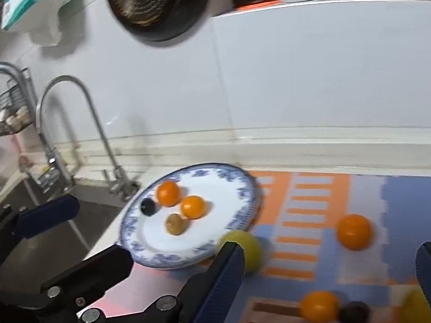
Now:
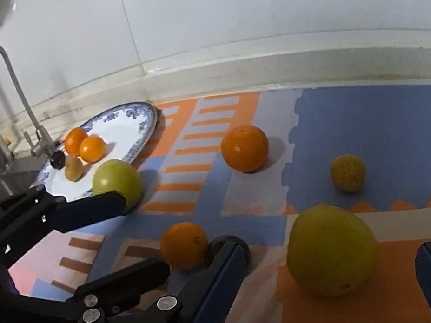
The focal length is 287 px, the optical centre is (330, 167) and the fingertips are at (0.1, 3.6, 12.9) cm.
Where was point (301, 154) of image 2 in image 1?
[394, 237]
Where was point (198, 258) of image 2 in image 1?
[333, 318]
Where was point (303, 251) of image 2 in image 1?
[406, 311]
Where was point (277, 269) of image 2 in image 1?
[387, 322]
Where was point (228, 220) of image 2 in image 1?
[344, 287]
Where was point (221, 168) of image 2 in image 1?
[330, 244]
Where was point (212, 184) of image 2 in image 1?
[324, 257]
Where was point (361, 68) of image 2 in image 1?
out of view
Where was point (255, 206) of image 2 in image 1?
[364, 278]
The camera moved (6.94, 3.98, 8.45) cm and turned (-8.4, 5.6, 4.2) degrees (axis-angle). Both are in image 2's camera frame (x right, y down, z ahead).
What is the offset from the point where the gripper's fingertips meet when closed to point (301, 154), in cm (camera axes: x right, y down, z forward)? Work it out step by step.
Match in image 1: (394, 237)
Lens distortion: small
Without the rotation = (394, 237) rotated by (8.4, -5.6, -4.2) degrees = (367, 189)
Shift in x = 367 - 301 = 66 px
Pixels from centre = 367 - 330 = 37 px
Depth = (focal length * move right - pixels from centre * move ahead) / shift = (287 * 6.94 - 37 * 8.45) / 66 = (1991.78 - 312.65) / 66 = 1679.13 / 66 = 25.4 cm
Right of the camera = (x - centre x) * depth / focal length = (301 - 330) * 25.4 / 287 = -2.6 cm
Down from the camera = (y - centre y) * depth / focal length = (154 - 167) * 25.4 / 287 = -1.2 cm
Offset = (right, down, depth) - fingertips = (-2.6, -1.2, 25.4) - (0.1, 3.6, 12.9) = (-2.7, -4.8, 12.5) cm
Would the fingertips close on that exact spot? no
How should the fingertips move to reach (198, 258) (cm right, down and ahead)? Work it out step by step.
Match in image 1: (333, 318)
Lens distortion: too large to triangulate
Estimated depth: about 15.7 cm
Right of the camera: about -8.2 cm
Down from the camera: about 5.6 cm
Offset = (right, down, depth) - fingertips = (-8.2, 5.6, 15.7) - (0.1, 3.6, 12.9) = (-8.3, 2.0, 2.8) cm
Would the fingertips close on that exact spot? no
